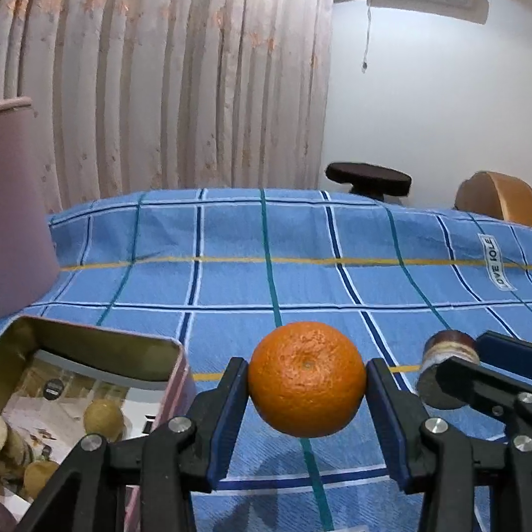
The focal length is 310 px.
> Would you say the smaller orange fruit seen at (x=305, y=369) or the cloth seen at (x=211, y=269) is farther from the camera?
the cloth
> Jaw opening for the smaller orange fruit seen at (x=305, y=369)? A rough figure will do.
roughly 4 cm
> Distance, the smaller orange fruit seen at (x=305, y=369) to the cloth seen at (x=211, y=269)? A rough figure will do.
roughly 23 cm
